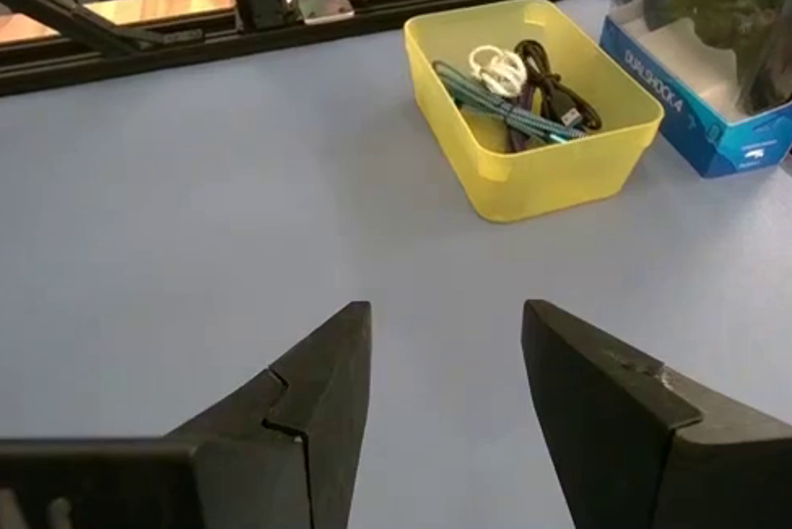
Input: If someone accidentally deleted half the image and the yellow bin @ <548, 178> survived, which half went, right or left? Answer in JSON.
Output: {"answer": "left"}
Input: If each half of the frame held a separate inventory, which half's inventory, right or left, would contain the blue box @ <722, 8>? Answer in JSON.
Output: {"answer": "right"}
